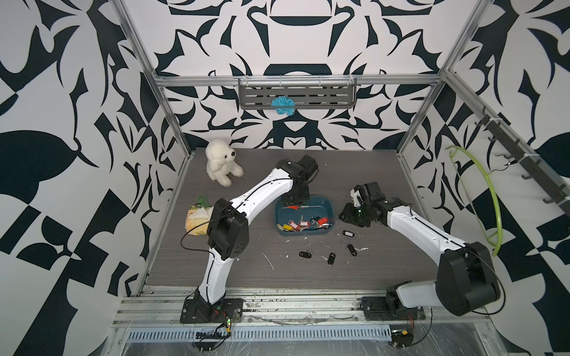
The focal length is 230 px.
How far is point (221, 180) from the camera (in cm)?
105.6
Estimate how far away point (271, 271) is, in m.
0.841
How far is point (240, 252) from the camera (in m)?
0.556
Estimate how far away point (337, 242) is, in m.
0.910
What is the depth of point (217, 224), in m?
0.530
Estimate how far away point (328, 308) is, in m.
0.766
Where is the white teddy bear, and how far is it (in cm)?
(221, 164), 97.9 cm
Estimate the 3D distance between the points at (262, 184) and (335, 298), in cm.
51.6
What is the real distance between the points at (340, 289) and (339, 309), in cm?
6.3
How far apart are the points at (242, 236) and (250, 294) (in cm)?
40.1
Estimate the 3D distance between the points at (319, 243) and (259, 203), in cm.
46.6
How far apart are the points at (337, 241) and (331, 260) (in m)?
0.086
